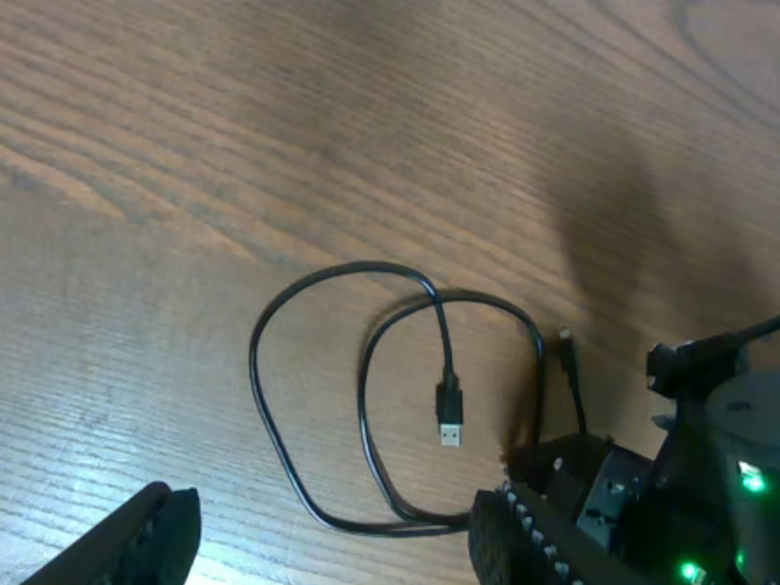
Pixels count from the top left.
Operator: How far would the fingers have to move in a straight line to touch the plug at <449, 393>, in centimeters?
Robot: 25.9 centimeters
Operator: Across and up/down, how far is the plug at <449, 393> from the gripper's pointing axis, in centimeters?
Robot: right 6.7 centimeters and down 12.3 centimeters
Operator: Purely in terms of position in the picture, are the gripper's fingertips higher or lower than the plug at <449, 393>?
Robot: lower
